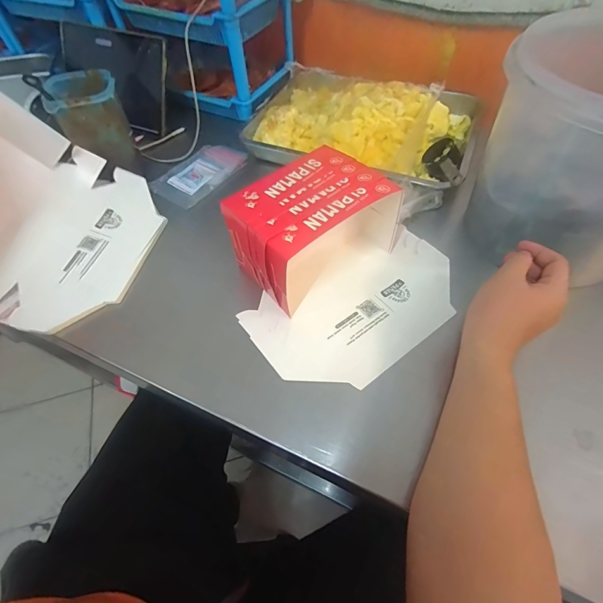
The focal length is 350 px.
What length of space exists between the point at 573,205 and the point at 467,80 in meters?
0.415

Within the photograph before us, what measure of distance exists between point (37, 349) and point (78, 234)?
40.10 inches

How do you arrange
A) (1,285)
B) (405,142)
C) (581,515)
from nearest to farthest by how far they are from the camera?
(581,515) < (1,285) < (405,142)

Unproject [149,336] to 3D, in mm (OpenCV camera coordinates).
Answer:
(-257, 59, 602)

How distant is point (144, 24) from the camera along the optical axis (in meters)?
0.670

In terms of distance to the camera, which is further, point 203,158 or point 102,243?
point 203,158

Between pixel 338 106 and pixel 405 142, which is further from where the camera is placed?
pixel 338 106

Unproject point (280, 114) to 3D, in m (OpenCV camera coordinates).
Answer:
(-0.038, -0.335, 0.638)

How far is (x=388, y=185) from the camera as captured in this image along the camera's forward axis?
1.380 ft

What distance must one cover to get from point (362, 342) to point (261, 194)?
21.7 cm

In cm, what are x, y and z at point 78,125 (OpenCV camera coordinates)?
(-32.7, -25.8, 51.9)

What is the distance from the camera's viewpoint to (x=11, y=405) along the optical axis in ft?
3.996

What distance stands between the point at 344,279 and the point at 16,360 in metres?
1.347

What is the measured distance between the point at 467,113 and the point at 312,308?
50.2 cm

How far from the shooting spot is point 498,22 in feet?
1.943

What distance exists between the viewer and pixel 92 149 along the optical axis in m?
0.539

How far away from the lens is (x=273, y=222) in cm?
39.5

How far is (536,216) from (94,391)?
1353 millimetres

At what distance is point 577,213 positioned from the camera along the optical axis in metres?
0.379

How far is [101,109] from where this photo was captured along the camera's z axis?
50.7 centimetres

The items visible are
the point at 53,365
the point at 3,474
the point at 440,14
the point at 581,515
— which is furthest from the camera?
the point at 53,365

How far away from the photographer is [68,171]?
1.773 feet

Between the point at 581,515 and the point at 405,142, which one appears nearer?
the point at 581,515
